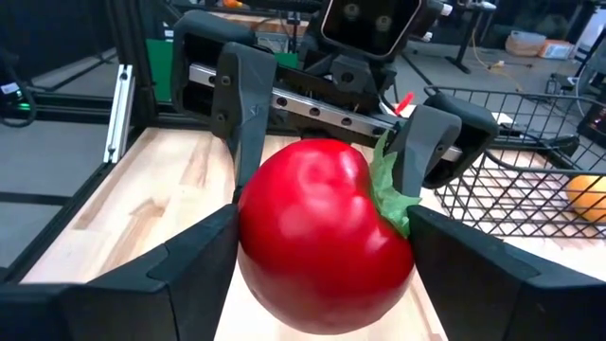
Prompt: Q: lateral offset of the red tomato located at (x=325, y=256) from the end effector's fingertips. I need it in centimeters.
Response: 0.4 cm to the left

